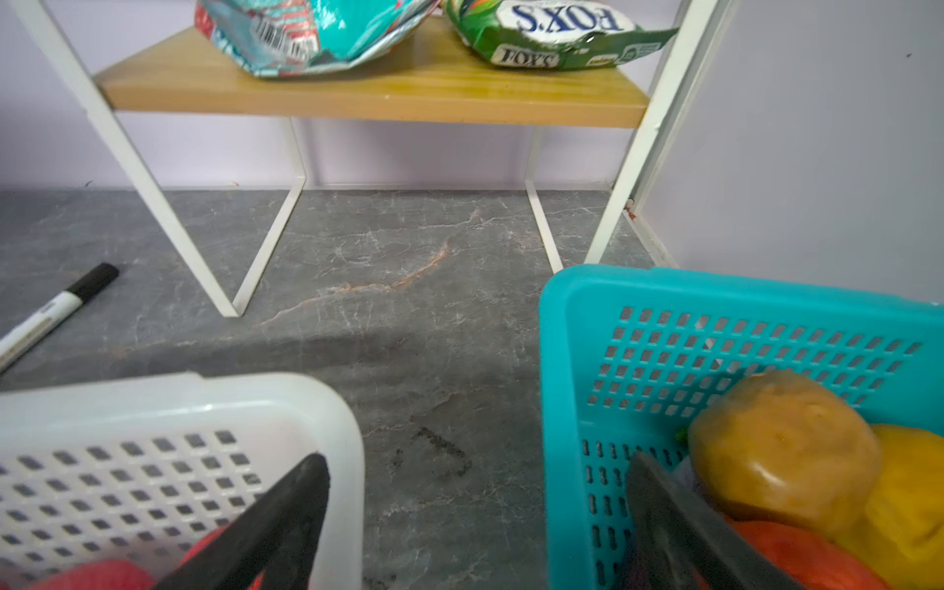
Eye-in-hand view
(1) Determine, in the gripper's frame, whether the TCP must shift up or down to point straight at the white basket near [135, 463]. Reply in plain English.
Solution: It's down in the gripper's frame.
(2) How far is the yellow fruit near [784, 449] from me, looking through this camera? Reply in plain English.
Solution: The depth is 14.1 cm.
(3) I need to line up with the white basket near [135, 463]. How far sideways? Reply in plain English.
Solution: It's 12.7 cm left.
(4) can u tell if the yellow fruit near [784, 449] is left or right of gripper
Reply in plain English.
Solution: Right, that's it.
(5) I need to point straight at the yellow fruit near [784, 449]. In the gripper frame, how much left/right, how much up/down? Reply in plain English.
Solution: It's 13.3 cm right and 3.6 cm down.
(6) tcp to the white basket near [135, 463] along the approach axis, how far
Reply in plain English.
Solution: Close to 2.2 cm.
